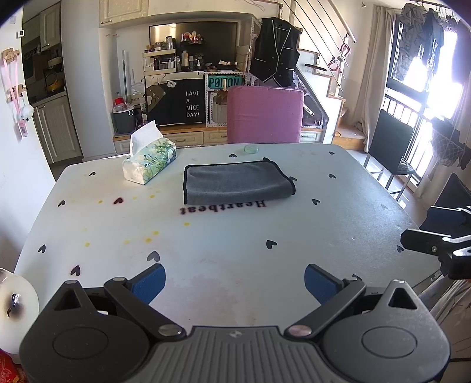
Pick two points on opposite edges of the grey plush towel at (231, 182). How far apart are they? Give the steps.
True size: about 29.7 cm
Opposite edges: (183, 187), (287, 177)
Apparent size = sqrt((287 - 183)^2 + (187 - 177)^2) = 104 px
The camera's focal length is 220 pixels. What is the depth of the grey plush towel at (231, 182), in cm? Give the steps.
Distance from the camera = focal length * true size / apparent size = 220 * 29.7 / 104 = 62.8 cm
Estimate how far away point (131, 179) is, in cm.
61.2
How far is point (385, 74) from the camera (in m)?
1.922
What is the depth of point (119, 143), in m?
2.059
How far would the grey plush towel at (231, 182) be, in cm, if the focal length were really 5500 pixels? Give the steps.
Distance from the camera = focal length * true size / apparent size = 5500 * 29.7 / 104 = 1570.7 cm
